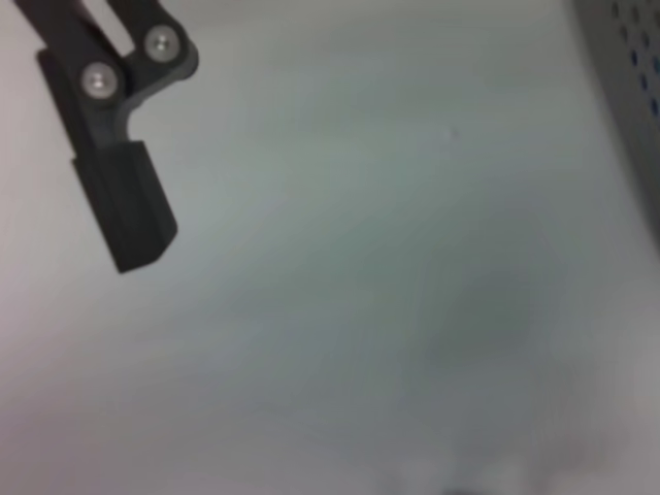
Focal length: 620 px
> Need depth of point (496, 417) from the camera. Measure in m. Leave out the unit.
0.227
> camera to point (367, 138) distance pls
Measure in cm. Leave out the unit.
26.4
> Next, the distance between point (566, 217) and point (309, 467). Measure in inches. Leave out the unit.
5.4
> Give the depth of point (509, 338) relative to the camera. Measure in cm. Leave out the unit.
23.6
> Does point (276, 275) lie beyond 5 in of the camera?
yes
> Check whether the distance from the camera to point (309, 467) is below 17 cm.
no
